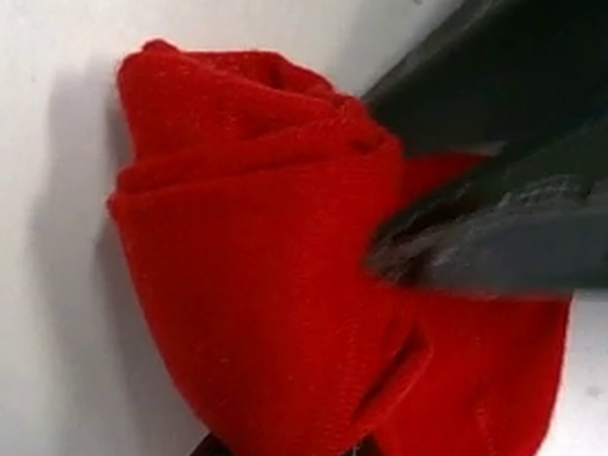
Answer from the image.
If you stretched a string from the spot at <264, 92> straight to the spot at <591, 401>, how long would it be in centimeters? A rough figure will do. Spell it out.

Thirteen centimetres

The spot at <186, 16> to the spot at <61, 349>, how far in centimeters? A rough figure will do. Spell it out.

Six centimetres

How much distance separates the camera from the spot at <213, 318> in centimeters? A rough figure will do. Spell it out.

Twelve centimetres

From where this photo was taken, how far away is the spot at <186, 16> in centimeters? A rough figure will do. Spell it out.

Fifteen centimetres

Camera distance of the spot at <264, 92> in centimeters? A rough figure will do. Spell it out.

Thirteen centimetres

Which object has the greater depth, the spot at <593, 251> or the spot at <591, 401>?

The spot at <591, 401>

